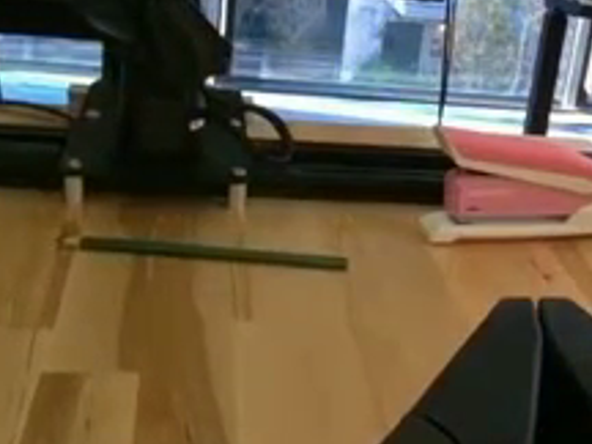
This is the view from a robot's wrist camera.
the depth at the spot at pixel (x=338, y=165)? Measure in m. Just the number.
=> 0.681
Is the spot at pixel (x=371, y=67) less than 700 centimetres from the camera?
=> yes
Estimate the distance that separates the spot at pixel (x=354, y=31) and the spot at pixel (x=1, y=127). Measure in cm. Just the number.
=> 295.2
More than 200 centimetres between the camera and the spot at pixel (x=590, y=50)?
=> yes
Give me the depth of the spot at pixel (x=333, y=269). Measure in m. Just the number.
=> 0.565
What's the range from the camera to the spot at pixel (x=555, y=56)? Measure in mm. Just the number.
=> 2580
